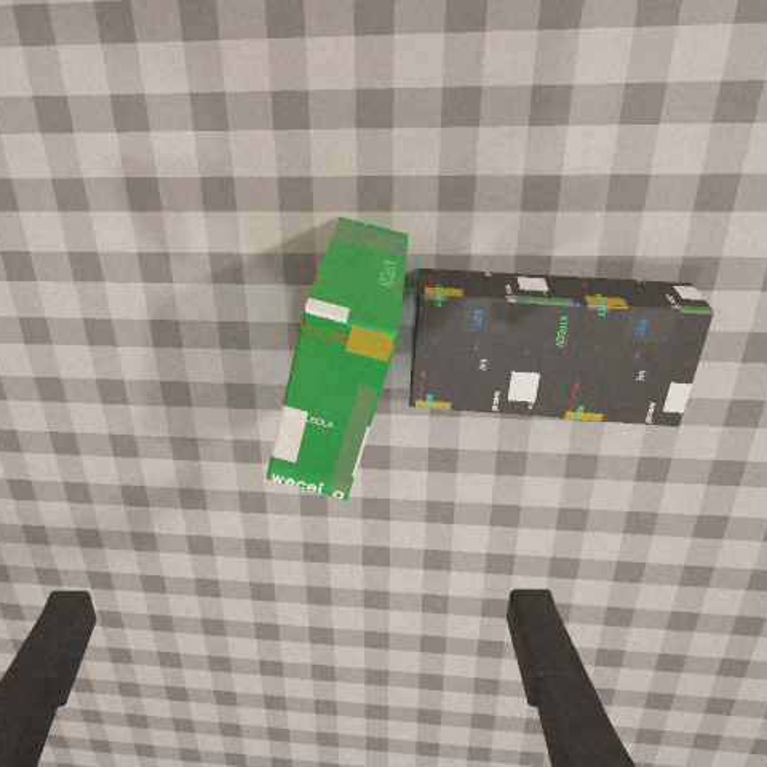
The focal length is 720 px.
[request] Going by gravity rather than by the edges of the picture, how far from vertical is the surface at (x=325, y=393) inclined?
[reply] 90 deg.
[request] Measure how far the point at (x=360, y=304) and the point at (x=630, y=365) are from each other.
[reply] 10.0 centimeters.
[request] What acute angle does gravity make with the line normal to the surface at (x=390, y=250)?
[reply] 90 deg.
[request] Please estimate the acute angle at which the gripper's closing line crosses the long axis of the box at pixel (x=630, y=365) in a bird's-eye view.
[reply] 2 deg.
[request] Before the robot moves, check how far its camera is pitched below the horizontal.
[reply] 60 deg.
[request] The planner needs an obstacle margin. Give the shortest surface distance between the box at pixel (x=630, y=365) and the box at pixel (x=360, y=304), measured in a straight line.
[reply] 0.7 centimeters.
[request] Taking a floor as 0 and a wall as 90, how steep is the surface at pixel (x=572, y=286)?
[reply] 90 deg.
